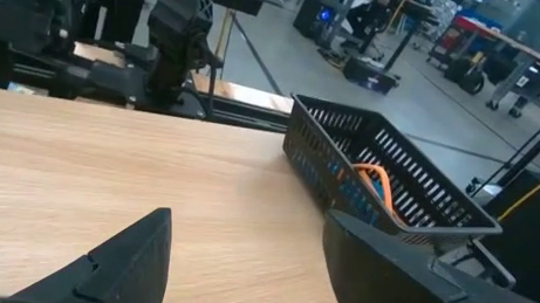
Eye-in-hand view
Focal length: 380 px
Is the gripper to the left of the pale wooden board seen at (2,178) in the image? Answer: no
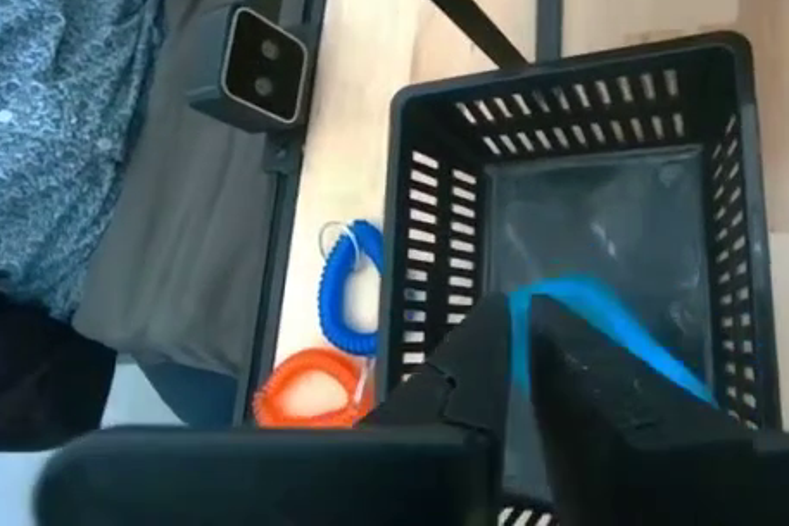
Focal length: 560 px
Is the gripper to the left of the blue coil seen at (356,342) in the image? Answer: no
